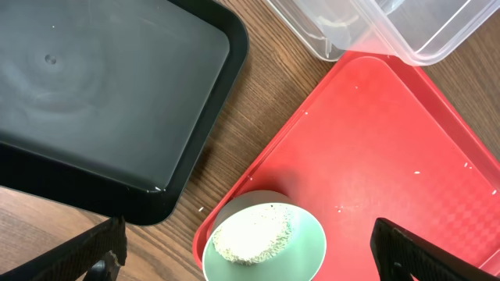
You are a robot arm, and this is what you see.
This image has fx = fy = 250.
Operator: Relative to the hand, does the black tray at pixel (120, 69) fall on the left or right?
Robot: Left
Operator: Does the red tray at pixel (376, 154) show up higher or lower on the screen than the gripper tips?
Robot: Higher
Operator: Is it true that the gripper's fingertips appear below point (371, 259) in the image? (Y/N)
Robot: N
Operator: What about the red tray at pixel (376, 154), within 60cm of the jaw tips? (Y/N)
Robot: Y
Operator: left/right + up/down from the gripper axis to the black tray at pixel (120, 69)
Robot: 10.7cm to the left, 3.4cm up
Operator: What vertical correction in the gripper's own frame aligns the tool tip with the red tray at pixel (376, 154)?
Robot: 6.3cm down
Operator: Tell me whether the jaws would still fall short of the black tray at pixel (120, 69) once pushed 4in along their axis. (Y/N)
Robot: Y
